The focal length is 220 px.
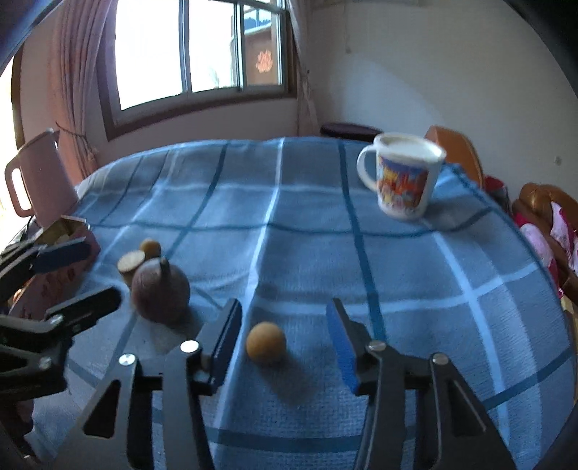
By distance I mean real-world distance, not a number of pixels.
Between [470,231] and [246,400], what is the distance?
11.45 inches

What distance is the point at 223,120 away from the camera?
1.45m

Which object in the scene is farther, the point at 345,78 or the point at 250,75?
the point at 345,78

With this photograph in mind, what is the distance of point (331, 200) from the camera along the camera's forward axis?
0.997 ft

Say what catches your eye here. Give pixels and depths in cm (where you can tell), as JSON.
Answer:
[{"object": "printed white mug", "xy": [405, 177], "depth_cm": 22.4}, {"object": "tray", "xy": [69, 231]}, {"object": "pink kettle", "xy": [36, 184]}, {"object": "small tan ball fruit", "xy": [266, 342], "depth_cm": 12.9}]

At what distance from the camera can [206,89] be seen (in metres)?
1.28

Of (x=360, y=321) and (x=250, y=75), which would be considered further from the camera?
(x=250, y=75)

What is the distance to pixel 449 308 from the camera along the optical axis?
151mm

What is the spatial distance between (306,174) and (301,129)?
2217 millimetres

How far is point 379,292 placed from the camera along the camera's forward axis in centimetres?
17.9

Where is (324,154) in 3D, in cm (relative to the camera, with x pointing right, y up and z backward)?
(7.0, 15.5, -34.0)

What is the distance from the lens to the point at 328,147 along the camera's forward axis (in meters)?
0.34

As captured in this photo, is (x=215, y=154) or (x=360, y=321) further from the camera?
(x=215, y=154)

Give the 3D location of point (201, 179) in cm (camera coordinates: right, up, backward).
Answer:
(-13.8, 11.5, -34.7)

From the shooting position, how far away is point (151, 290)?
0.456 ft

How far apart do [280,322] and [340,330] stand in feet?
0.26

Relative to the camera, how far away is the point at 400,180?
230 mm

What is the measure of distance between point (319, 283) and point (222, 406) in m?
0.13
